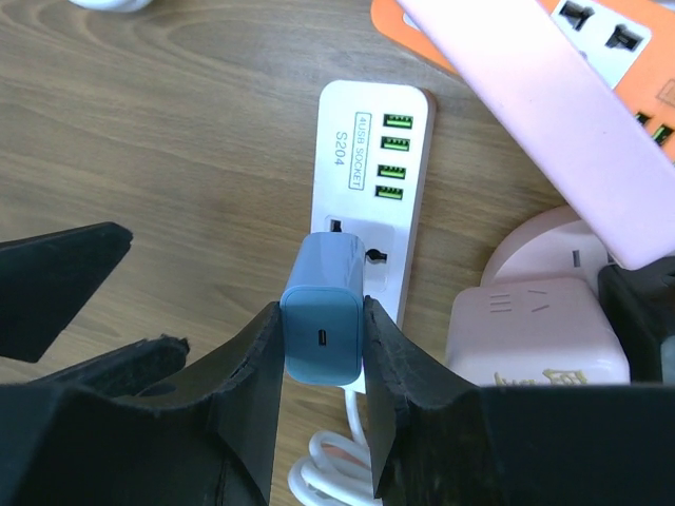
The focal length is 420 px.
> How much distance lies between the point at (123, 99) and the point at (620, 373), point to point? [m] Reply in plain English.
Roughly 0.280 m in a straight line.
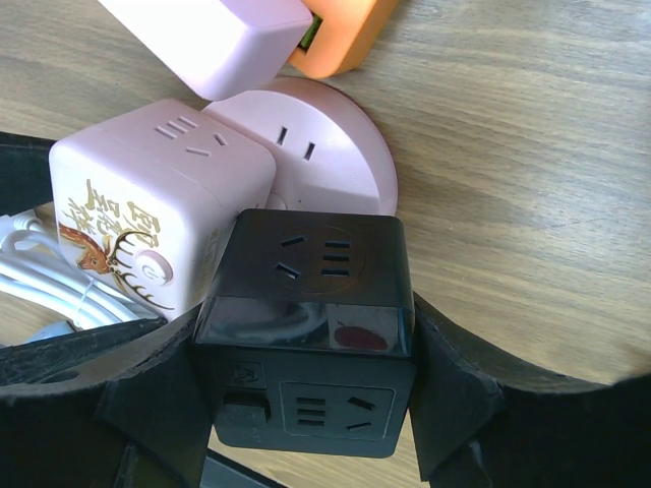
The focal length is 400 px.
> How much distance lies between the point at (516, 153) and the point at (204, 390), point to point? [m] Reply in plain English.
Roughly 0.142 m in a straight line.
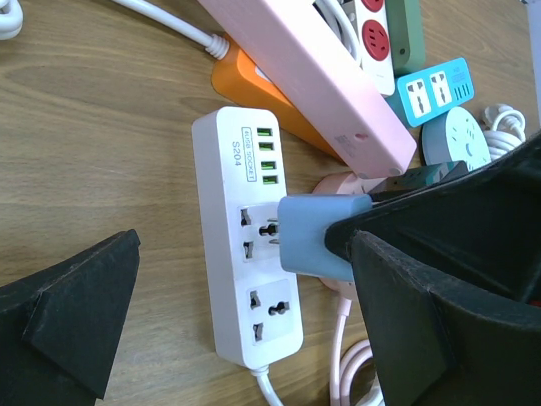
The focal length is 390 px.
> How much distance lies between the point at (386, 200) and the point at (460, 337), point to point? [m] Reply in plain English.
Roughly 0.118 m in a straight line.
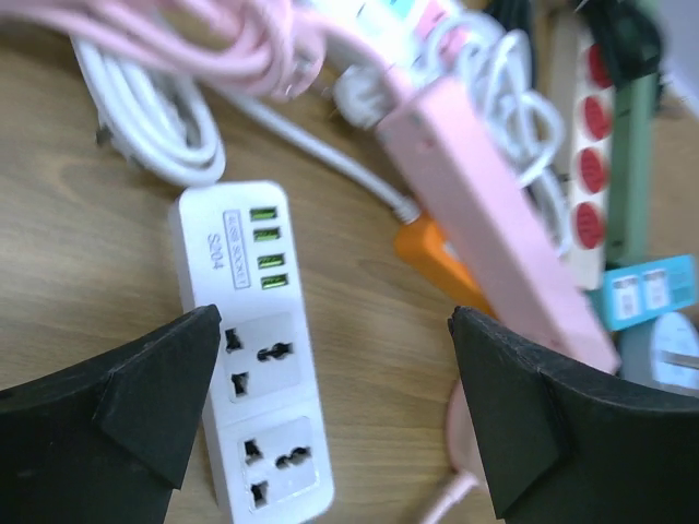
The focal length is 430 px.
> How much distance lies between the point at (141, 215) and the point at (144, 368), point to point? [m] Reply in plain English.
Roughly 0.121 m in a straight line.
